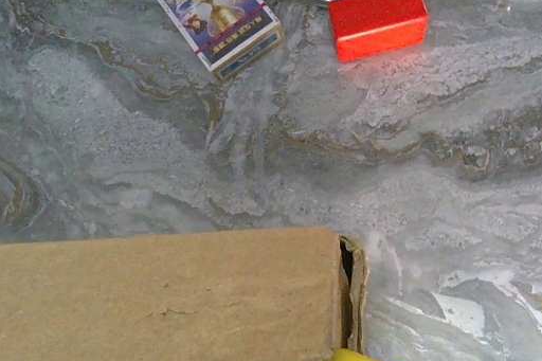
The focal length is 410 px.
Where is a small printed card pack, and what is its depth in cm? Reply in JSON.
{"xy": [211, 2], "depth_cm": 29.1}
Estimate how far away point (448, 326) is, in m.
0.257
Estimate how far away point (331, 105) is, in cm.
28.8
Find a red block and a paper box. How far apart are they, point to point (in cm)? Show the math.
Red block: pixel (382, 20), depth ≈ 26.3 cm
Paper box: pixel (110, 334), depth ≈ 9.0 cm
Gap in the image plane ≈ 17.3 cm
Depth gap = 26.3 − 9.0 = 17.3 cm
Total distance = √(gap in the image plane² + depth gap²) = √(17.3² + 17.3²) = 24.5 cm
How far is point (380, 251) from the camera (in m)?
0.269
